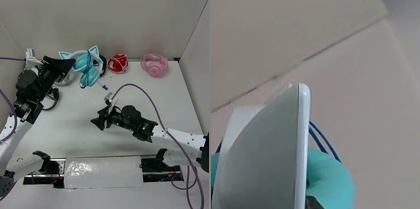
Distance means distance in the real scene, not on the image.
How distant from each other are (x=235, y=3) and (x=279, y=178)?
66.8 cm

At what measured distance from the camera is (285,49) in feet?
3.01

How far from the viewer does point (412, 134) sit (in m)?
0.84

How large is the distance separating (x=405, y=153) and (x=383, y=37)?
0.858ft

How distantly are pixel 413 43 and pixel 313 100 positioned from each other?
0.25 m

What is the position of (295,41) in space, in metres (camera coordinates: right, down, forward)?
(-0.045, -0.133, 0.904)

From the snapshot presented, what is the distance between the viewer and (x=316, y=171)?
0.19 m

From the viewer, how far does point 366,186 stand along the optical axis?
0.84 metres

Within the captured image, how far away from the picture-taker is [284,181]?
0.12 metres

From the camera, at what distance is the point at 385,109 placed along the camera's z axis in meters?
0.88

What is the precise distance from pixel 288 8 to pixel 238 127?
27.14 inches

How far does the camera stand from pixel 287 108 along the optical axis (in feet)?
0.43

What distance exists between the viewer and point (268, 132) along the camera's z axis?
0.13 meters

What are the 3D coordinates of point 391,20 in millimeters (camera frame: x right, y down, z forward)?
(163, -180, 931)

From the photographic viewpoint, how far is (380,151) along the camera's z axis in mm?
856

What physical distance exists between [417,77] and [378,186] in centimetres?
23.8

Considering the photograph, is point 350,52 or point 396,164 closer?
point 396,164

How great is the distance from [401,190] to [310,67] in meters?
0.35

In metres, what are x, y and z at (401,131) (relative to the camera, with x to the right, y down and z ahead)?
(0.173, 0.058, 0.852)
